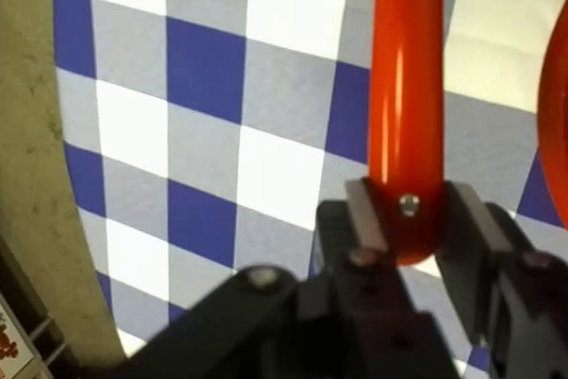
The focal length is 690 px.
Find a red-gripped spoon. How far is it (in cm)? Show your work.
Location: (408, 57)
Opposite edges: (372, 38), (443, 38)
Span in pixels = 443 − 372 = 71 px
Real span ≈ 1.6 cm
Distance = focal length × real span ÷ span in pixels = 690 × 1.6 ÷ 71 = 15.5 cm
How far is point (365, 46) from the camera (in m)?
0.268
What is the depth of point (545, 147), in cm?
19.7
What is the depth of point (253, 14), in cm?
28.4
